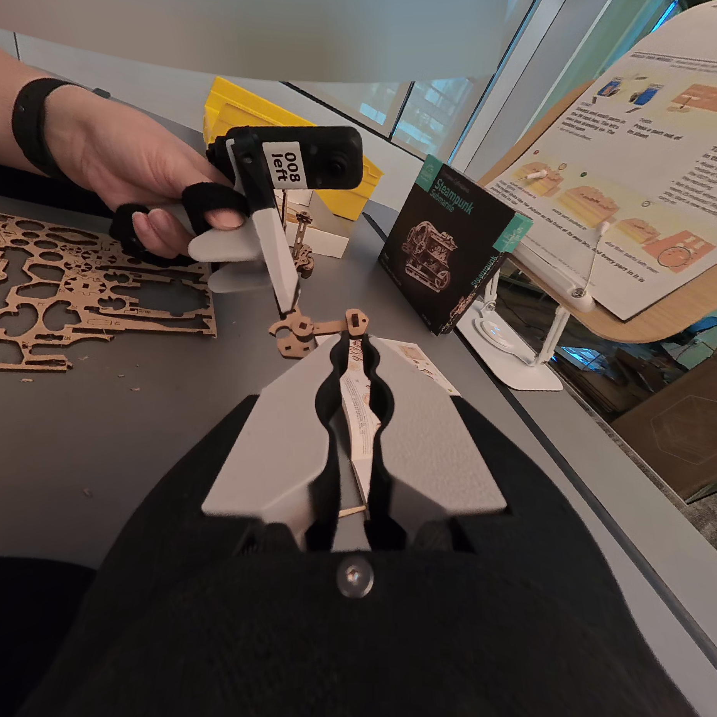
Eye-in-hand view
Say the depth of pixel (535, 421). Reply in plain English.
Pixel (535, 421) lies at roughly 38.6cm from the camera.

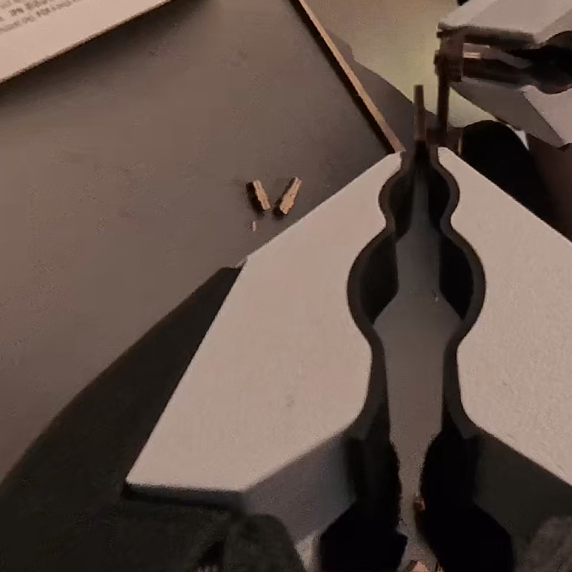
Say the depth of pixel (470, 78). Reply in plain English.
Pixel (470, 78) lies at roughly 14.9cm from the camera.

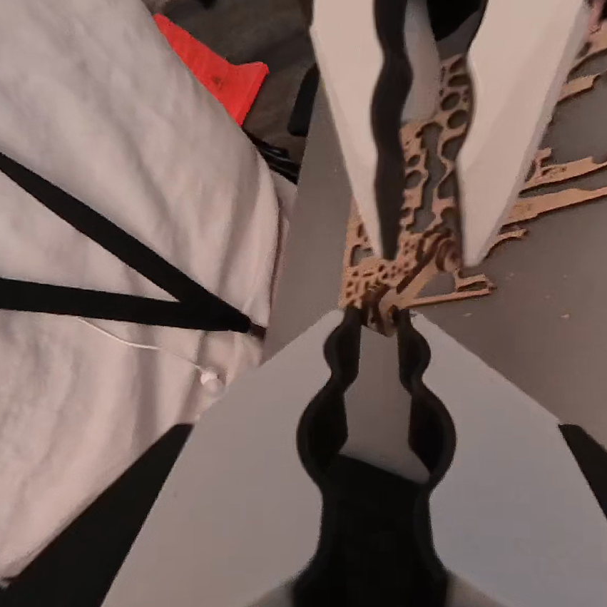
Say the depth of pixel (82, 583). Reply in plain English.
Pixel (82, 583) lies at roughly 7.1cm from the camera.

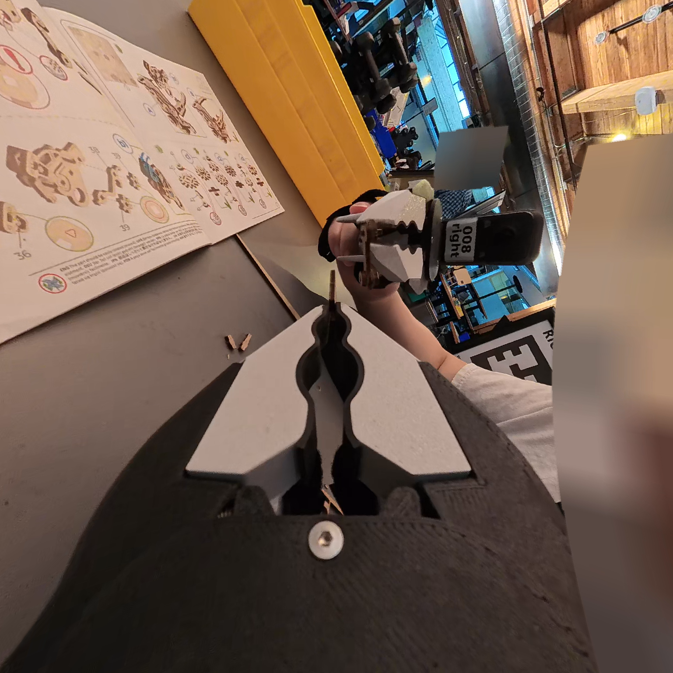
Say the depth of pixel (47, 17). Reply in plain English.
Pixel (47, 17) lies at roughly 14.7cm from the camera.

